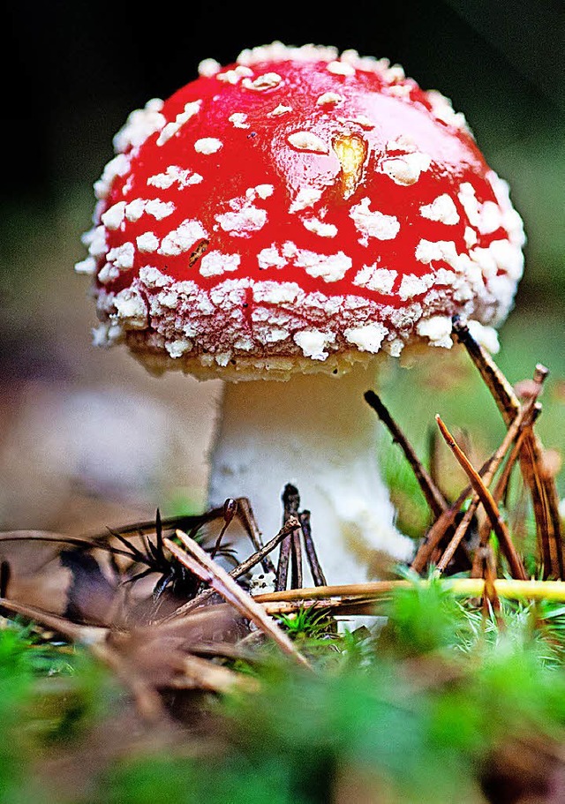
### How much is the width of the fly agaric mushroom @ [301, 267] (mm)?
Around 64 mm across.

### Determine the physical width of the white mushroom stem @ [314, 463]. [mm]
Close to 25 mm.

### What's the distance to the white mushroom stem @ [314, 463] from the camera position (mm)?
Estimated at 176 mm.

